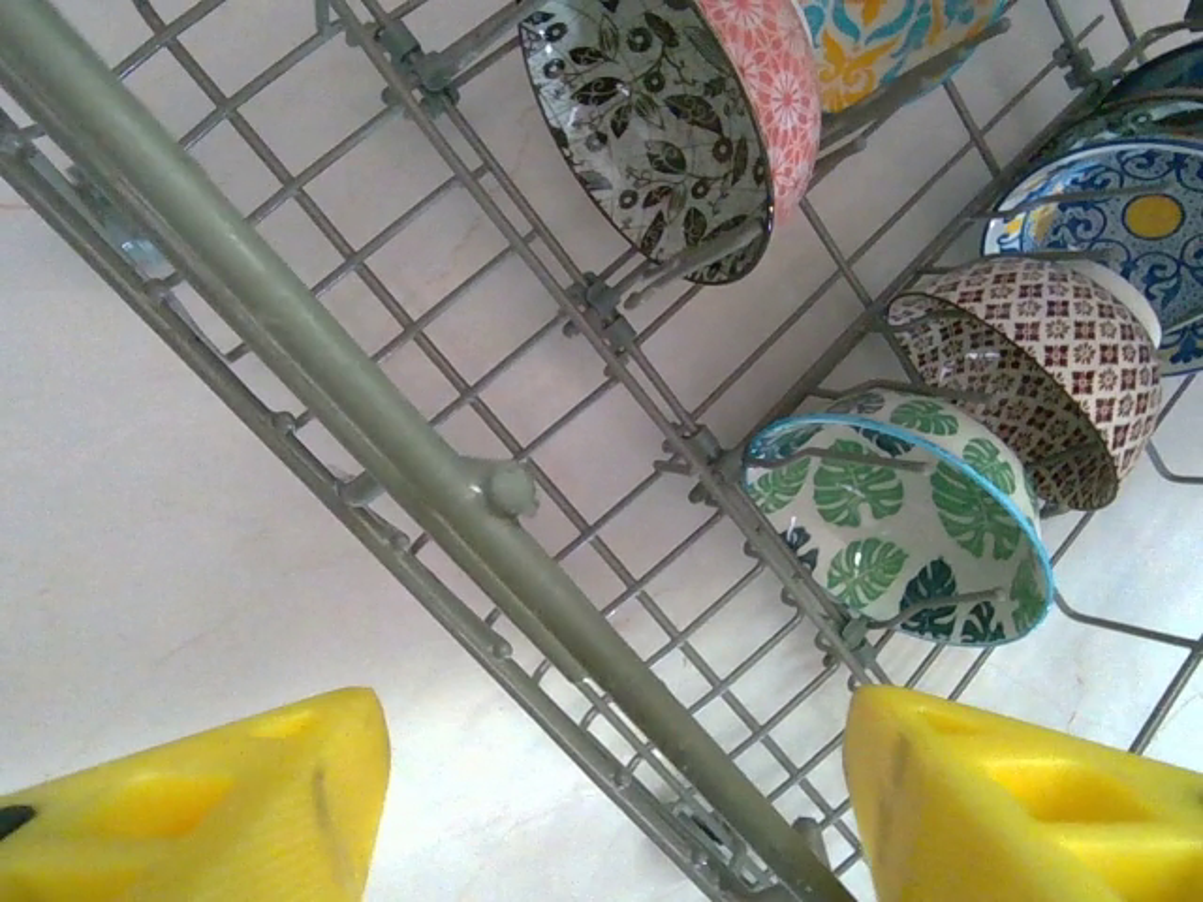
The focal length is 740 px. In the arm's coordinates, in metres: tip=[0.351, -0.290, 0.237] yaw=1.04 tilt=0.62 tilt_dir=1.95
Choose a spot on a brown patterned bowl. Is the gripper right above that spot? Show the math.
Brown patterned bowl: pixel (1025, 367)
Spot straight below the gripper: (499, 636)
Gap right in the picture ~ 0.210 m
Gap up in the picture ~ 0.067 m
Picture right, in the arm's axes = (cos(yaw), sin(yaw)) = (cos(1.04), sin(1.04)) = (0.506, 0.862)
Picture up, in the arm's axes = (-sin(yaw), cos(yaw)) = (-0.862, 0.506)
Move = gap right * picture right + gap up * picture up = 0.210 * (0.506, 0.862) + 0.067 * (-0.862, 0.506) = (0.049, 0.215) m
New position = tip + move = (0.351, -0.290) + (0.049, 0.215) = (0.400, -0.075) m
Distance to move = sqrt(0.049**2 + 0.215**2) = 0.221 m
Lined up (within 0.02 m)? 0.221 >= 0.02, so no
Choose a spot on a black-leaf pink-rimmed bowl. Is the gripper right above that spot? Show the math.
Black-leaf pink-rimmed bowl: pixel (677, 115)
Spot straight below the gripper: (499, 636)
Gap right in the picture ~ 0.092 m
Gap up in the picture ~ 0.162 m
Picture right, in the arm's axes = (cos(yaw), sin(yaw)) = (cos(1.04), sin(1.04)) = (0.506, 0.862)
Picture up, in the arm's axes = (-sin(yaw), cos(yaw)) = (-0.862, 0.506)
Move = gap right * picture right + gap up * picture up = 0.092 * (0.506, 0.862) + 0.162 * (-0.862, 0.506) = (-0.093, 0.161) m
New position = tip + move = (0.351, -0.290) + (-0.093, 0.161) = (0.258, -0.129) m
Distance to move = sqrt((-0.093)**2 + 0.161**2) = 0.186 m
Lined up (within 0.02 m)? 0.186 >= 0.02, so no
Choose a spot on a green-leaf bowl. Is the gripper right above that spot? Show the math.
Green-leaf bowl: pixel (905, 517)
Spot straight below the gripper: (499, 636)
Gap right in the picture ~ 0.214 m
Gap up in the picture ~ 0.009 m
Picture right, in the arm's axes = (cos(yaw), sin(yaw)) = (cos(1.04), sin(1.04)) = (0.506, 0.862)
Picture up, in the arm's axes = (-sin(yaw), cos(yaw)) = (-0.862, 0.506)
Move = gap right * picture right + gap up * picture up = 0.214 * (0.506, 0.862) + 0.009 * (-0.862, 0.506) = (0.101, 0.189) m
New position = tip + move = (0.351, -0.290) + (0.101, 0.189) = (0.452, -0.101) m
Distance to move = sqrt(0.101**2 + 0.189**2) = 0.214 m
Lined up (within 0.02 m)? 0.214 >= 0.02, so no
